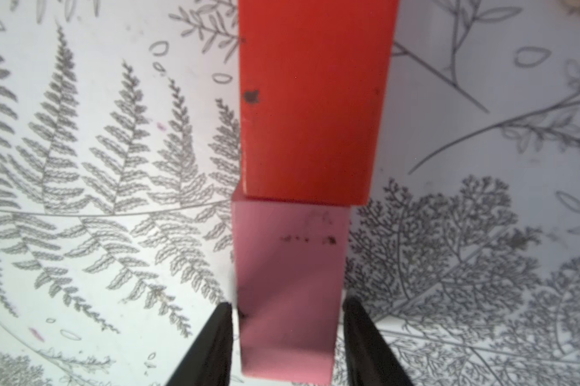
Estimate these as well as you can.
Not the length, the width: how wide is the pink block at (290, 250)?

2.9 cm wide.

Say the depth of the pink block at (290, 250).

Close to 7.4 cm.

